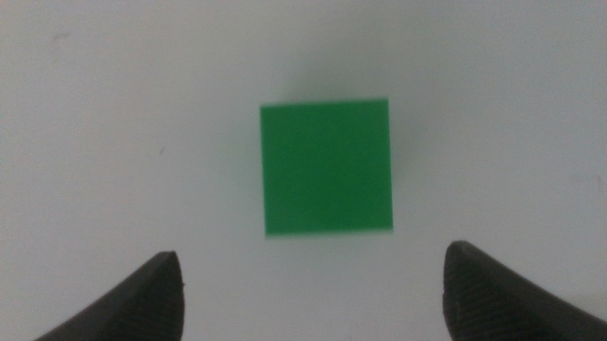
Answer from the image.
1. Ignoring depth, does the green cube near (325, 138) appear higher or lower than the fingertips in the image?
The green cube near (325, 138) is higher in the image.
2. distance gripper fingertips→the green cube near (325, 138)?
The green cube near (325, 138) is 5.7 cm away.
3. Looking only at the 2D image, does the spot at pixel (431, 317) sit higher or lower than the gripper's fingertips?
The spot at pixel (431, 317) is lower in the 2D image.
